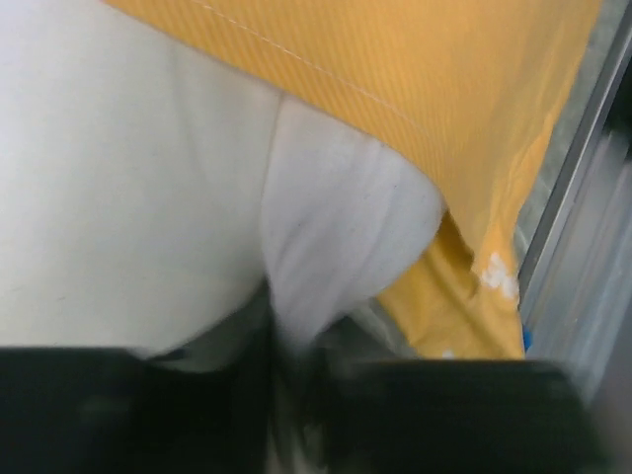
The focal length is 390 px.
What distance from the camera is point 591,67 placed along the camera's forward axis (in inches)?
13.35

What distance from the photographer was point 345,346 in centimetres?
8.2

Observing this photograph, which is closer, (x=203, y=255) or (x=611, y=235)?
(x=203, y=255)

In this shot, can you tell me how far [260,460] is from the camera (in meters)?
0.088

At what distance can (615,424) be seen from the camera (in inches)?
12.39

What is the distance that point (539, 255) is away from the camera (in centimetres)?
31.3

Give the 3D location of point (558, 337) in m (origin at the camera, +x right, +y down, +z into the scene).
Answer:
(0.196, 0.079, 0.308)

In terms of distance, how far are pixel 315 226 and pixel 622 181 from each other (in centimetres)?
35.2

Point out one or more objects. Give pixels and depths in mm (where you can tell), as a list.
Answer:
- pillowcase (415, 89)
- pillow (326, 248): 109 mm
- rail (583, 197): 325 mm

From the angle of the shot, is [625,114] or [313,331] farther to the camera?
[625,114]

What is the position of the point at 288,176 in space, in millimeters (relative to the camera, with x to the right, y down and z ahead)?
(-7, -18, 110)

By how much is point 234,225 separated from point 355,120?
4.8 cm

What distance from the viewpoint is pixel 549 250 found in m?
0.315

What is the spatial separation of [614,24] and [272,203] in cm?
41.4

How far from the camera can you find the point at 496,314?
0.242 m

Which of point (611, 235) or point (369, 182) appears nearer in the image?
point (369, 182)

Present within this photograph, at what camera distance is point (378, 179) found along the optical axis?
0.367 feet

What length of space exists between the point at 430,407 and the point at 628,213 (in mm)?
399
